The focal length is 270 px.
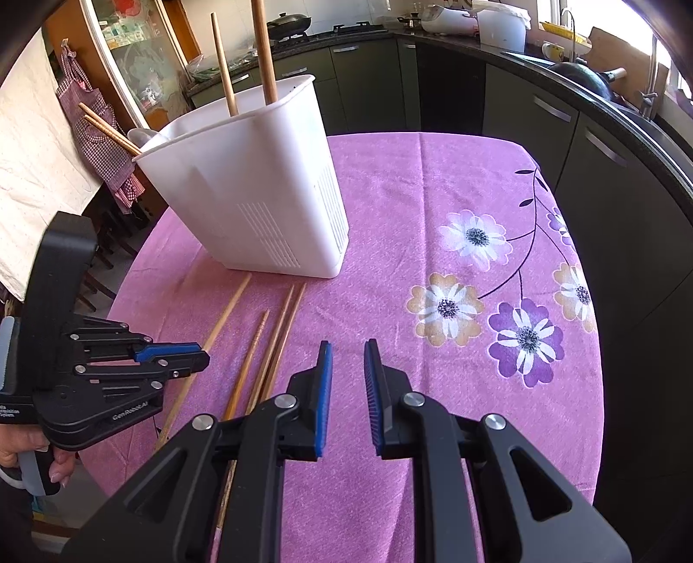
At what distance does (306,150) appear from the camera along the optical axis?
13.5 centimetres

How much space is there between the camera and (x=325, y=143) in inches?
6.33

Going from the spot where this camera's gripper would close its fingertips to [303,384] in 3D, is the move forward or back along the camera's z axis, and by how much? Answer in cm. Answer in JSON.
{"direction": "back", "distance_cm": 3.6}

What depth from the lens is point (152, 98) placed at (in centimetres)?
81.0

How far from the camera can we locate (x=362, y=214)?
0.273 meters

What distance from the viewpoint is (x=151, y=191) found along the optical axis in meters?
1.069

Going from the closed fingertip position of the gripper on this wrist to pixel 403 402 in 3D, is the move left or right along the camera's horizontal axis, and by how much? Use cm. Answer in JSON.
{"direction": "right", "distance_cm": 1.7}

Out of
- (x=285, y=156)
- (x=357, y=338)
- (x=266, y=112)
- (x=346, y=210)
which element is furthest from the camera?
(x=346, y=210)

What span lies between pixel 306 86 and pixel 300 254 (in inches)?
4.95

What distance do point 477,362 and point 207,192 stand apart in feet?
0.751

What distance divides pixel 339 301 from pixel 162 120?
1422 mm

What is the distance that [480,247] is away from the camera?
0.225 meters

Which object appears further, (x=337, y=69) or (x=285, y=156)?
(x=337, y=69)

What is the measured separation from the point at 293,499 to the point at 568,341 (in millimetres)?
248

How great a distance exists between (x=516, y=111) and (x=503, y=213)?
620mm

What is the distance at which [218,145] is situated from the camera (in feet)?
0.399

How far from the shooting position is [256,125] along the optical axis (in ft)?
0.355

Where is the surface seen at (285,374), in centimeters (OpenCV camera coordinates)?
(-4.6, 6.9, 19.8)

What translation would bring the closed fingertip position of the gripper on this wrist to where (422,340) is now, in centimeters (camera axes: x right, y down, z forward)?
(5.8, 0.4, 6.3)

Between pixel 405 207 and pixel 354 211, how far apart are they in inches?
2.13

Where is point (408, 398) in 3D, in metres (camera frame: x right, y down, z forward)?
(0.020, 0.036, 0.079)

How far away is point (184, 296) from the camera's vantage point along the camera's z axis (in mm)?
264

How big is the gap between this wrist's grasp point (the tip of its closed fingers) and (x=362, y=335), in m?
0.075

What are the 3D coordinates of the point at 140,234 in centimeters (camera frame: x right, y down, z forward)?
(-171.7, -43.0, 173.0)

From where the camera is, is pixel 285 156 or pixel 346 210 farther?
pixel 346 210

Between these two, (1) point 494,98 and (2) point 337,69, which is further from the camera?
(2) point 337,69

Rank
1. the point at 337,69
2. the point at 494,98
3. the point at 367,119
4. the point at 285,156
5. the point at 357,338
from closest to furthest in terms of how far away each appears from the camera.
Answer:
the point at 285,156 → the point at 357,338 → the point at 494,98 → the point at 337,69 → the point at 367,119
